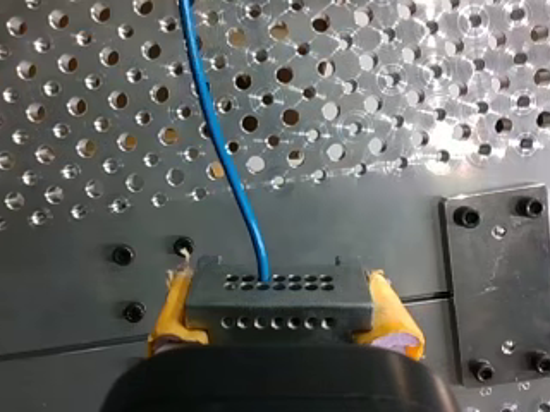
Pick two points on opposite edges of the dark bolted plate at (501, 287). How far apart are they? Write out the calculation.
Actual size ≈ 9.9 cm
Edge pixels: (493, 190), (508, 381)
Size in pixels = √((508 - 493)² + (381 - 190)²) = 192 px
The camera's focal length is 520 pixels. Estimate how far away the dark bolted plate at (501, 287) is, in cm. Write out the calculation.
Depth = focal length · actual size / size in pixels = 520 · 9.9 / 192 = 26.8 cm
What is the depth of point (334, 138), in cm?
25.1
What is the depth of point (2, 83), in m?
0.247
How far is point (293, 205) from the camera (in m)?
0.256
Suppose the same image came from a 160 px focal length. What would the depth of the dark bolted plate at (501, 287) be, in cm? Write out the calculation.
Depth = focal length · actual size / size in pixels = 160 · 9.9 / 192 = 8.2 cm
